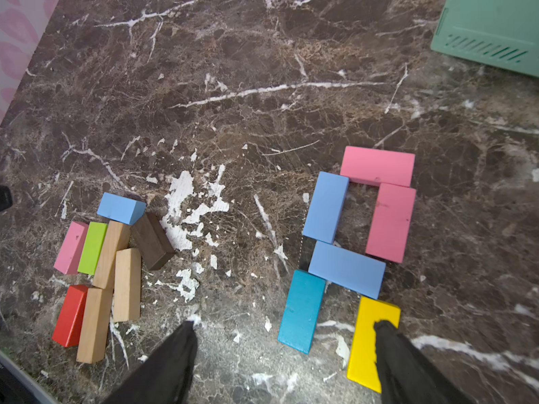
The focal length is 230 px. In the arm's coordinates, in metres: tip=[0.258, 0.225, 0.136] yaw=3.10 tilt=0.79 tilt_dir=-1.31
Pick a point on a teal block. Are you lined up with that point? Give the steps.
Teal block: pixel (302, 311)
Spot straight below the gripper: (325, 302)
Gap right in the image ~ -0.019 m
Gap up in the image ~ -0.006 m
Image right, in the arm's axes = (cos(yaw), sin(yaw)) = (cos(3.10), sin(3.10)) = (-0.999, 0.042)
Image up, in the arm's axes = (-sin(yaw), cos(yaw)) = (-0.042, -0.999)
Move = gap right * image right + gap up * image up = -0.019 * (-0.999, 0.042) + (-0.006) * (-0.042, -0.999) = (0.019, 0.005) m
New position = tip + move = (0.258, 0.225) + (0.019, 0.005) = (0.277, 0.230) m
Length of the move = sqrt(0.019**2 + 0.005**2) = 0.01965 m
Lined up (within 0.02 m)? 0.01965 < 0.02, so yes
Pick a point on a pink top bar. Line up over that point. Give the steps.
Pink top bar: pixel (377, 165)
Spot straight below the gripper: (325, 302)
Gap right in the image ~ 0.055 m
Gap up in the image ~ 0.111 m
Image right, in the arm's axes = (cos(yaw), sin(yaw)) = (cos(3.10), sin(3.10)) = (-0.999, 0.042)
Image up, in the arm's axes = (-sin(yaw), cos(yaw)) = (-0.042, -0.999)
Move = gap right * image right + gap up * image up = 0.055 * (-0.999, 0.042) + 0.111 * (-0.042, -0.999) = (-0.060, -0.109) m
New position = tip + move = (0.258, 0.225) + (-0.060, -0.109) = (0.198, 0.116) m
Length of the move = sqrt((-0.060)**2 + (-0.109)**2) = 0.124 m
Lined up already (within 0.02 m)? 0.124 >= 0.02, so no
